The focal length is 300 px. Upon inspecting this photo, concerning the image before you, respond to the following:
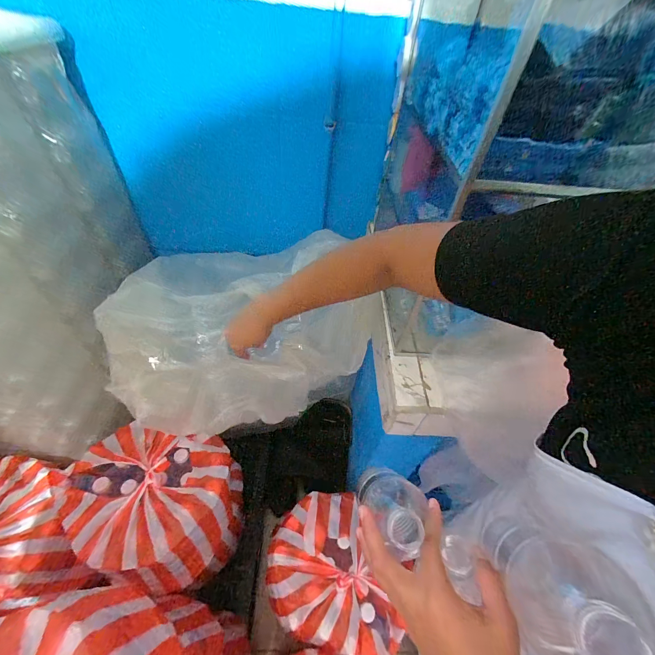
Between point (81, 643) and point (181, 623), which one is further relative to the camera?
point (181, 623)

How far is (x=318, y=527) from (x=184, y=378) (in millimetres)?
499

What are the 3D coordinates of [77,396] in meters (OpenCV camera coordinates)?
(-0.645, 0.177, 0.769)

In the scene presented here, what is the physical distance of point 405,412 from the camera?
500mm

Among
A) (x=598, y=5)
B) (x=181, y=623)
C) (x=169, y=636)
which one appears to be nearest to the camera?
(x=598, y=5)

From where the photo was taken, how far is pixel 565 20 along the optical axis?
0.231m

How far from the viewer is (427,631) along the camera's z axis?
24.5 centimetres

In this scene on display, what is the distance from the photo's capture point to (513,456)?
46.5cm

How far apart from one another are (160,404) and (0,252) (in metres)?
0.398

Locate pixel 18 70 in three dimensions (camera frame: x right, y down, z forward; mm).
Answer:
(-516, -430, 499)

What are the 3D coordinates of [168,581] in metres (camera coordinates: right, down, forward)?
(-0.356, 0.570, 0.669)

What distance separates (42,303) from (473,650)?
86.3cm

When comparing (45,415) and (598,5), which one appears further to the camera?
(45,415)

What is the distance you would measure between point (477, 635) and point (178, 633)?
581 millimetres

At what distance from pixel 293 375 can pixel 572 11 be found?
0.520 meters

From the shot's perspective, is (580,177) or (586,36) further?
(580,177)

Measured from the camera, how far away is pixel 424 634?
0.247 meters

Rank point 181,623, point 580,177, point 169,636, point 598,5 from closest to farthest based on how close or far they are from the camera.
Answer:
point 598,5, point 580,177, point 169,636, point 181,623

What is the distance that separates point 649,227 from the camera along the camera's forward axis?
0.193 metres

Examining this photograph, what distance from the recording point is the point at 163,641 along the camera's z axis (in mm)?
470

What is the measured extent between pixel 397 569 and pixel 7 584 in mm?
815

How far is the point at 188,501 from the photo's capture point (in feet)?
2.063

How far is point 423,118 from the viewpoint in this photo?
556 mm
